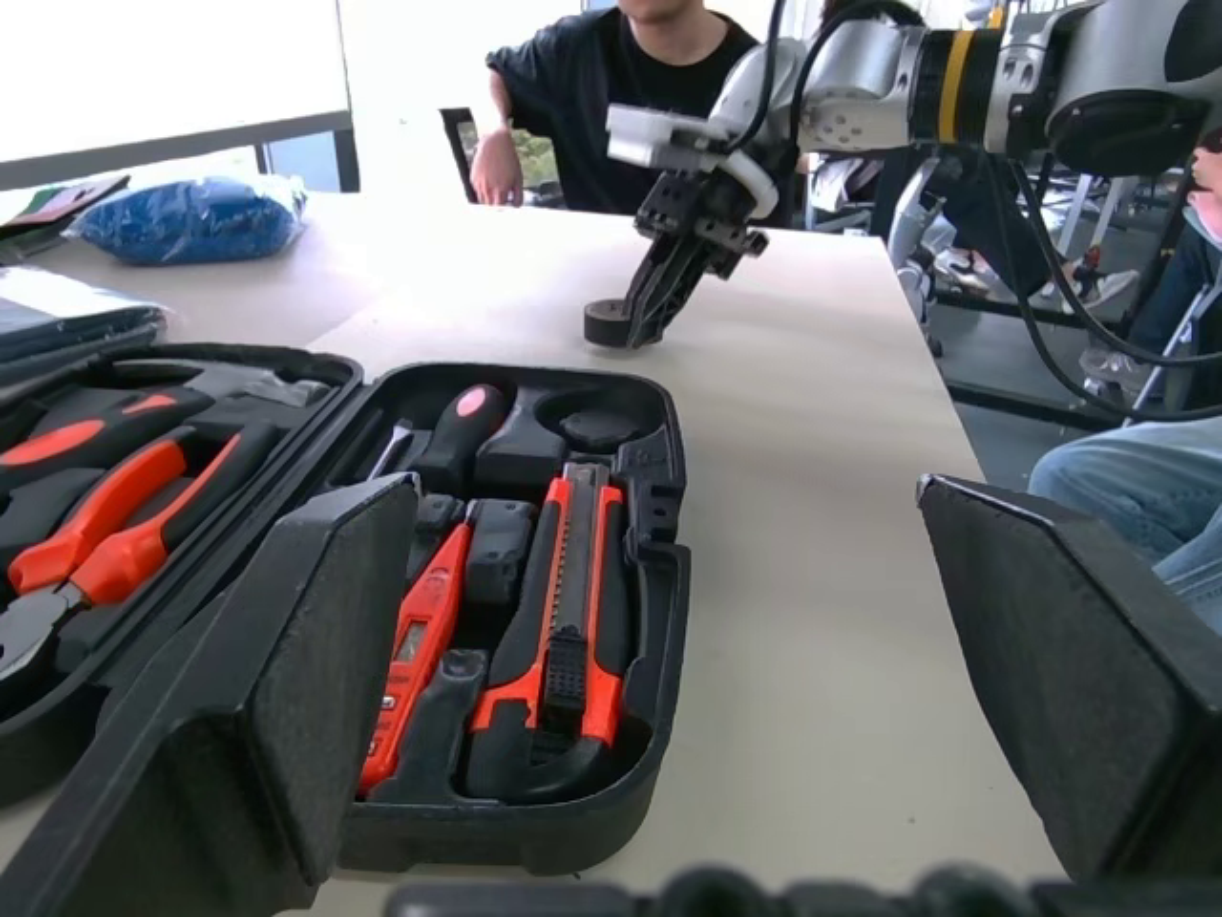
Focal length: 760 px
The camera is separated from the screwdriver seen at column 472, row 415 by 33.5 cm.
The orange-and-black utility knife seen at column 545, row 725 is roughly 3.6 cm across.
The photo places the black tool case at a depth of 5.9 cm.
In the real scene, the black tool case seen at column 226, row 768 and the orange-and-black utility knife seen at column 545, row 725 are separated by 14.9 cm, point to point.
